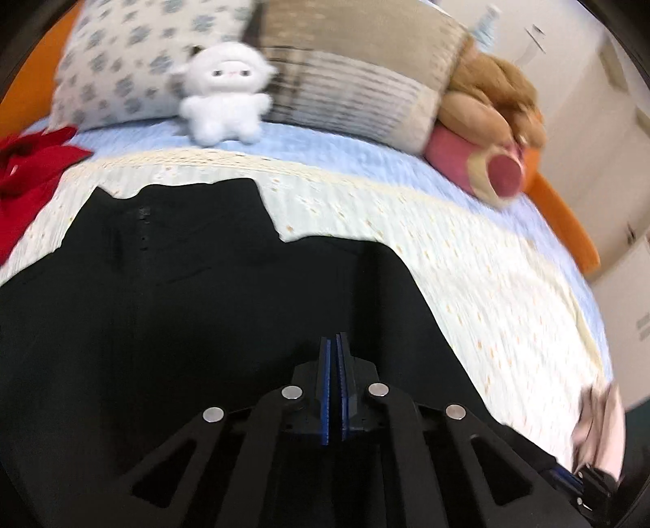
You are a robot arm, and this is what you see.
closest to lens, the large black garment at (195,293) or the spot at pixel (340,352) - The spot at pixel (340,352).
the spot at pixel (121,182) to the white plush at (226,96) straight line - 17 centimeters.
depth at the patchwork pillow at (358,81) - 30 centimeters.
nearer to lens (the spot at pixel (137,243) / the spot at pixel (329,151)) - The spot at pixel (137,243).
